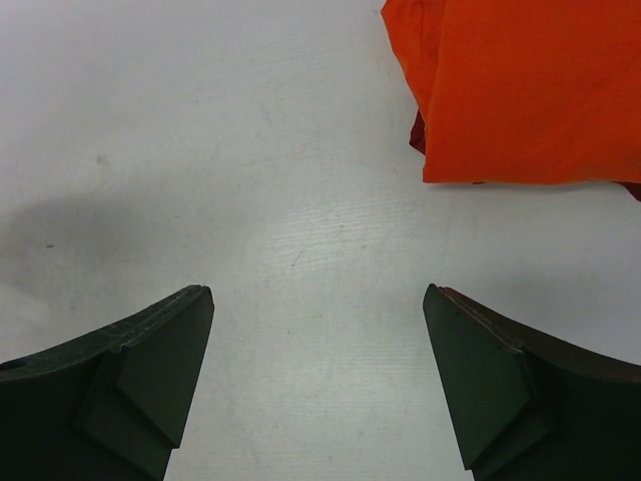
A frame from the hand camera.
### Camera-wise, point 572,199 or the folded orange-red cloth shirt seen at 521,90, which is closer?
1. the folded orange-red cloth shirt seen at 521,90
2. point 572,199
1

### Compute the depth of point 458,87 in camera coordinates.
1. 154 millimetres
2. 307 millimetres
2

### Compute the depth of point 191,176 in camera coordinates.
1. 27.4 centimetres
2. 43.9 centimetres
2

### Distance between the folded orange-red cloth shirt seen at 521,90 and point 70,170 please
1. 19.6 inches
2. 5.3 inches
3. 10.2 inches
1

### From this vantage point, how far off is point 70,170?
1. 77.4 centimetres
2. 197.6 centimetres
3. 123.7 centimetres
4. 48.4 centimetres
4

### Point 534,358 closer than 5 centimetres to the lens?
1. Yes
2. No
2

